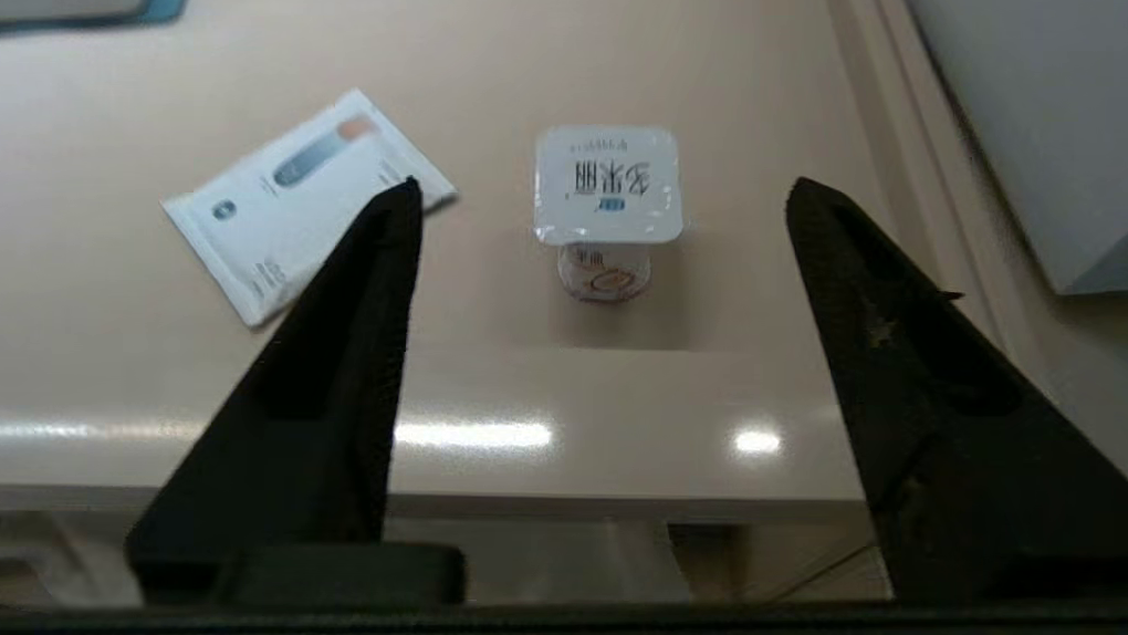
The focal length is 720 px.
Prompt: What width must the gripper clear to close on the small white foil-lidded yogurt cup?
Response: 6.3 cm

